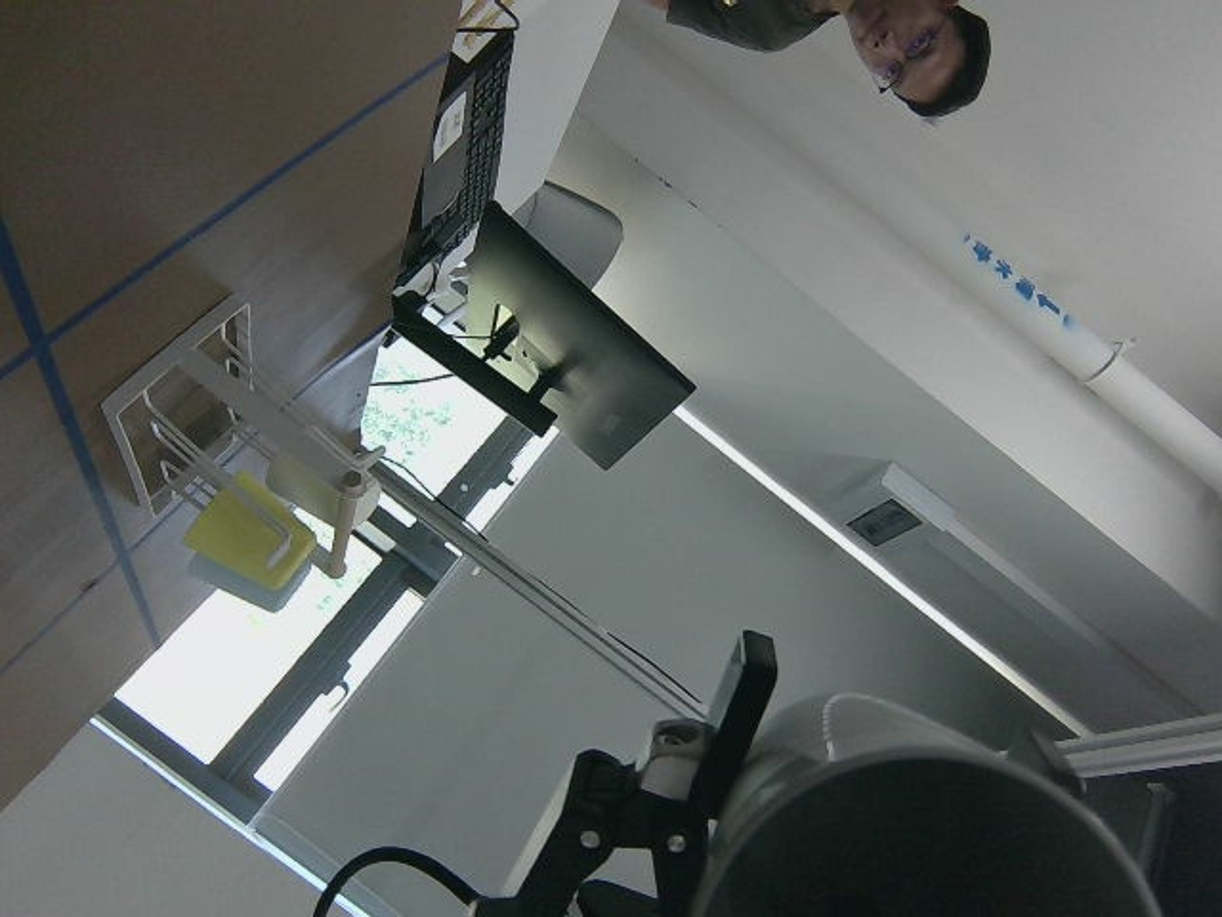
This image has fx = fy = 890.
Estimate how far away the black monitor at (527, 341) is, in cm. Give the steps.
True span ≈ 31.3 cm
Edge pixels: (468, 287), (637, 442)
Span in pixels = √((637 - 468)² + (442 - 287)²) = 229 px
Depth = focal length · true span / span in pixels = 890 · 31.3 / 229 = 121.6 cm
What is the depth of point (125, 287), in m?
0.554
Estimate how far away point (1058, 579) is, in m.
2.627
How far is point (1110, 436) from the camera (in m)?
2.506
